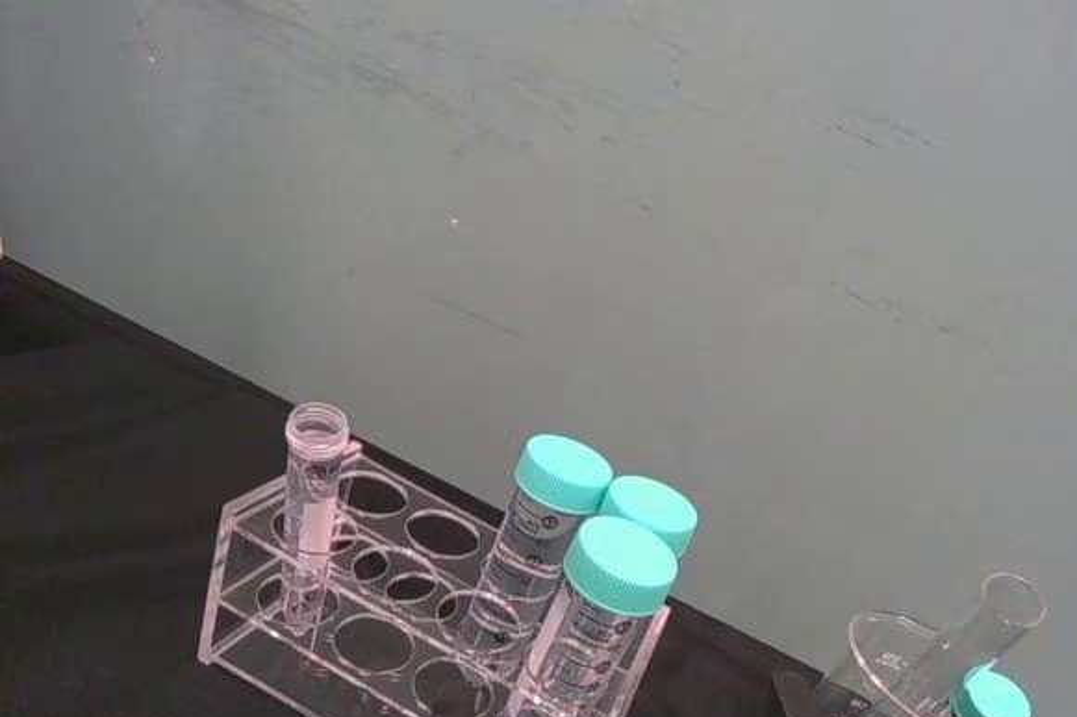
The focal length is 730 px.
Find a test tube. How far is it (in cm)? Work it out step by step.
Position in the image: (316, 430)
Edges: (283, 518), (334, 519)
Apparent size = sqrt((334 - 283)**2 + (519 - 518)**2) = 51 px
Actual size ~ 1.6 cm
Depth = focal length * actual size / apparent size = 730 * 1.6 / 51 = 22.9 cm
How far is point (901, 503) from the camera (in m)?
0.724
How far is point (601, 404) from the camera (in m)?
0.795
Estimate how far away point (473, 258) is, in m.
0.780
